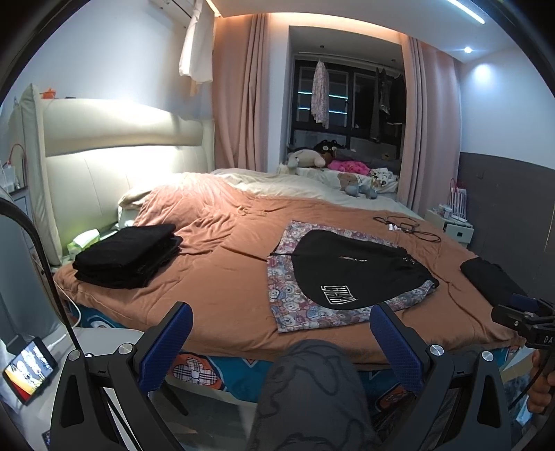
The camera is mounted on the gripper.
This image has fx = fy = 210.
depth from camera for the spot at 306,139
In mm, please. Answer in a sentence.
The spot at 306,139 has a depth from the camera of 2477 millimeters.
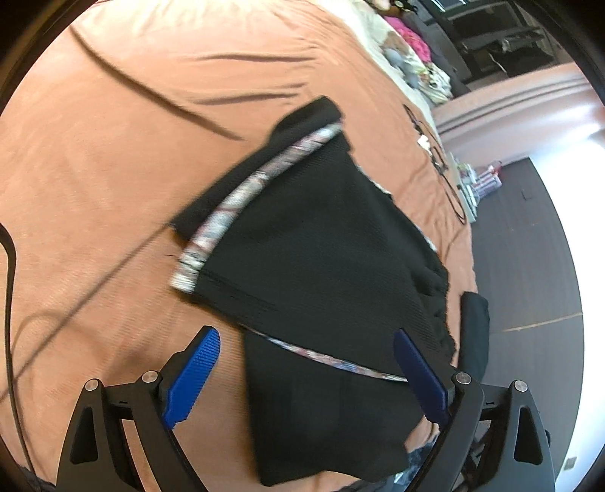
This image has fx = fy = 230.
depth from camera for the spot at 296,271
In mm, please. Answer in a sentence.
The spot at 296,271 has a depth from the camera of 152 millimeters.
